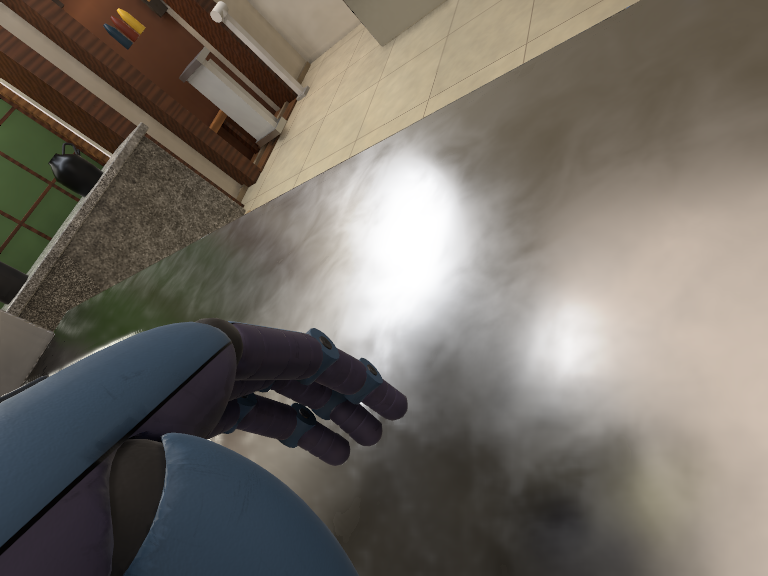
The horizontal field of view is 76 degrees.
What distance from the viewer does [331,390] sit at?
0.213m

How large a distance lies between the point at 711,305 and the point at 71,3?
188.31 inches

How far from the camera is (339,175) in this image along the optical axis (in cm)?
63.7

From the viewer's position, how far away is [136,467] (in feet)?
0.252

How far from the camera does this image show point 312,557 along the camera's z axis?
0.083 meters

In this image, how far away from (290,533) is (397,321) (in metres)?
0.315

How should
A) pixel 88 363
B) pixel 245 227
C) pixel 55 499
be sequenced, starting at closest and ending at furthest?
pixel 55 499 → pixel 88 363 → pixel 245 227

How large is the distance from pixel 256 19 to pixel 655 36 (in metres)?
5.153

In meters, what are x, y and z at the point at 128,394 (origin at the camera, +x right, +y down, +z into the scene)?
(-0.045, 0.019, 0.086)

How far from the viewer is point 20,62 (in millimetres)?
3046

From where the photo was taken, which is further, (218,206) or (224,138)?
(224,138)

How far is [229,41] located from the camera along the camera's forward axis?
4.307m

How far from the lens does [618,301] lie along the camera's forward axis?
27.2 centimetres

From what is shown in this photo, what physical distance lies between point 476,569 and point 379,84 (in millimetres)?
3490

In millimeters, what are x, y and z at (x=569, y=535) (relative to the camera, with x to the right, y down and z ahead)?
(86, 115, 227)

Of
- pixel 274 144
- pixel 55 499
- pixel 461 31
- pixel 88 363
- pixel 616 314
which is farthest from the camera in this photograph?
pixel 274 144

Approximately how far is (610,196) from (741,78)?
99 millimetres

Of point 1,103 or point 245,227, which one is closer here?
point 245,227

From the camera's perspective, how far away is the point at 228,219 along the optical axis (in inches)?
142.84

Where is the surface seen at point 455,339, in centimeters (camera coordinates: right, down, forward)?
(5.0, 3.6, 34.2)

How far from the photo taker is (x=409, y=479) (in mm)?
306

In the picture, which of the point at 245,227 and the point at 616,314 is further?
the point at 245,227

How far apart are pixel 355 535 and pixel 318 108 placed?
4.130 metres
